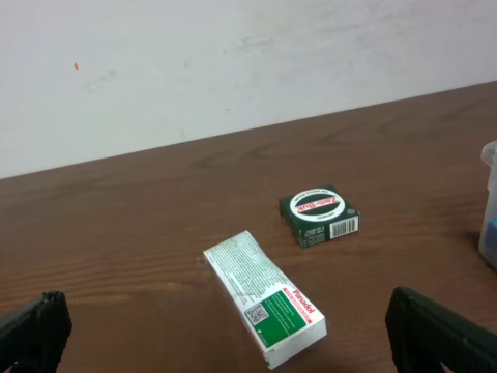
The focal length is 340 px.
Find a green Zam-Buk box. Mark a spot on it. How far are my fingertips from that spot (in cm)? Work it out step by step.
Where the fingertips would meet: pixel (216, 306), depth ≈ 9.5 cm
Green Zam-Buk box: pixel (322, 217), depth ≈ 33.4 cm
Ahead = object depth - fingertip depth = 33.4 - 9.5 = 23.9 cm
Right of the fingertips ≈ 10.3 cm
Down from the fingertips ≈ -0.4 cm
Total distance = √(ahead² + right² + down²) = √(23.9² + 10.3² + (-0.4)²) = 26.0 cm
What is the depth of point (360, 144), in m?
0.489
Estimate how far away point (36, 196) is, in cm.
55.4
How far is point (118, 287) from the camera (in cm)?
34.2
